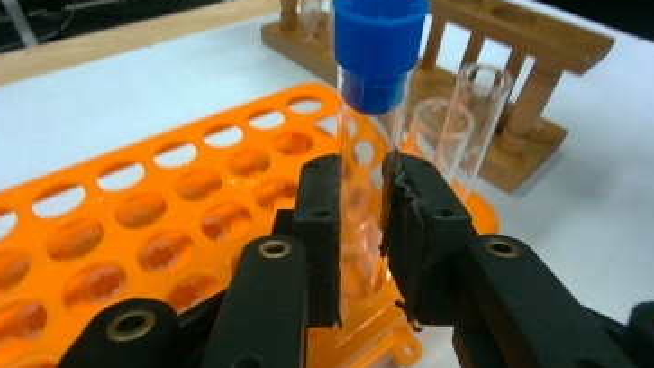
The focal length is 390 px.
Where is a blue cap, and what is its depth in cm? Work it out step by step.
Position in the image: (379, 9)
Edges: (336, 48), (418, 48)
Size in the image = 418 - 336 = 82 px
Real size: about 1.2 cm
Distance = focal length * real size / size in the image = 390 * 1.2 / 82 = 5.7 cm
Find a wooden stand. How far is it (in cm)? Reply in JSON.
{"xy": [548, 44], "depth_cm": 17.6}
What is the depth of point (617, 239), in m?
0.205
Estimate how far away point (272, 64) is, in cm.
31.5
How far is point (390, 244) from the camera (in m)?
0.092
